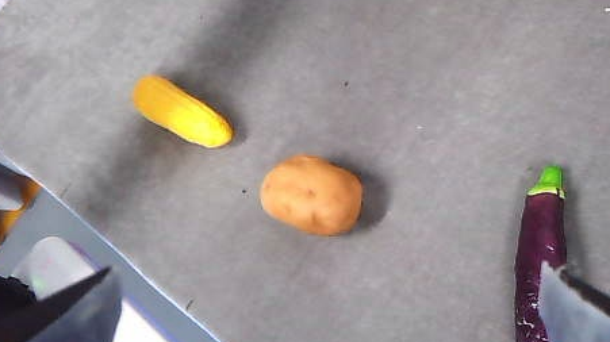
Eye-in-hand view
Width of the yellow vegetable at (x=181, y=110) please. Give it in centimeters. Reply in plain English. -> A gripper closing on the yellow vegetable at (x=181, y=110) needs an opening of about 4.2 centimeters.
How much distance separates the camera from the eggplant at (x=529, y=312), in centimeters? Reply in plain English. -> From the lens, the eggplant at (x=529, y=312) is about 40.0 centimeters away.
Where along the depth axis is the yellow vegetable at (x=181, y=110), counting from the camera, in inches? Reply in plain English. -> Measured from the camera, the yellow vegetable at (x=181, y=110) is 23.3 inches away.
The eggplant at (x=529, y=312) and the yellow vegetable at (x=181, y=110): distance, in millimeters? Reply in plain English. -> The real-world distance between the eggplant at (x=529, y=312) and the yellow vegetable at (x=181, y=110) is approximately 368 millimeters.
